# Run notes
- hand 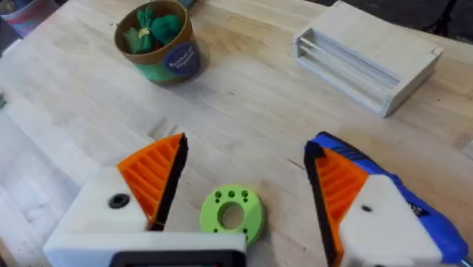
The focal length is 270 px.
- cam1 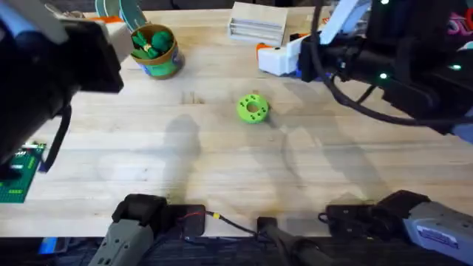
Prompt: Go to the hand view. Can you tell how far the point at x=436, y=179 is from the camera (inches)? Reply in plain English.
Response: It's roughly 13.6 inches from the lens.

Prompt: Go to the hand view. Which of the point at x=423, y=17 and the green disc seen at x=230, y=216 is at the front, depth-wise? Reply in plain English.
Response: That would be the green disc seen at x=230, y=216.

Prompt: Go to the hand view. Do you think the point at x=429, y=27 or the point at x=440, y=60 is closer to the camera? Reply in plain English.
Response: The point at x=440, y=60, by the look of it.

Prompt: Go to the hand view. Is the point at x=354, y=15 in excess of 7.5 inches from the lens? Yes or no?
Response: yes

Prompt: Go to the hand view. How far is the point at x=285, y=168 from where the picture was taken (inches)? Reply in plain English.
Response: I'd estimate 15.7 inches.

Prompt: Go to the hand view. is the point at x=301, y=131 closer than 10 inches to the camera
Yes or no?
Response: no

